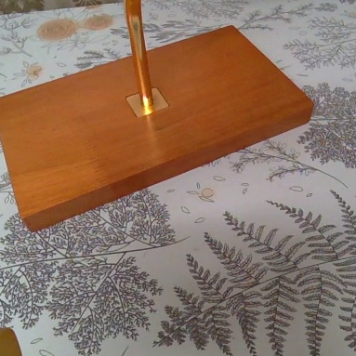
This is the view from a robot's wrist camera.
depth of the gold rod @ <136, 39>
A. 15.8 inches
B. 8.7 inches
B. 8.7 inches
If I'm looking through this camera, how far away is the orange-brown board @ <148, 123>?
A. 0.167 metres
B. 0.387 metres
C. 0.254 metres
C. 0.254 metres
